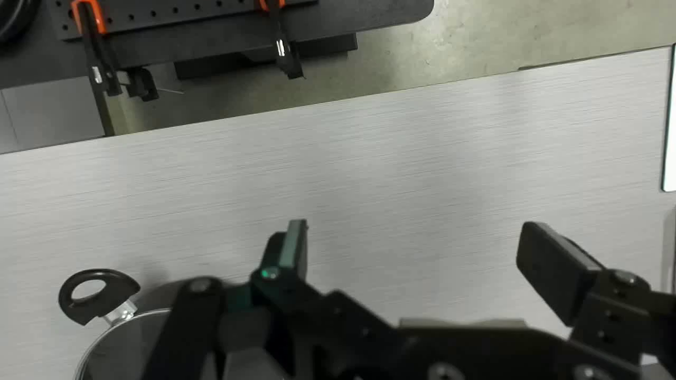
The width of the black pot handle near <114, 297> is 6 centimeters.
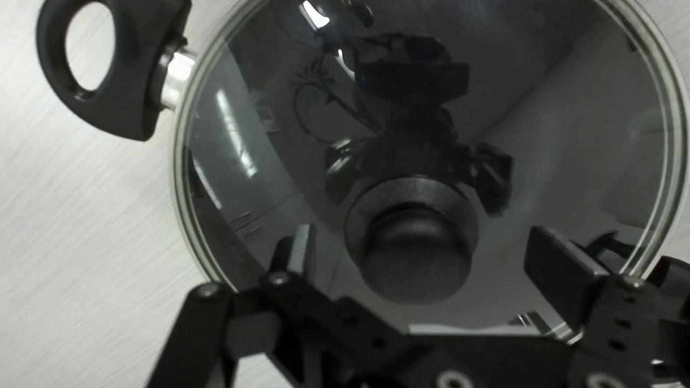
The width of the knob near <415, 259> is 4 centimeters.
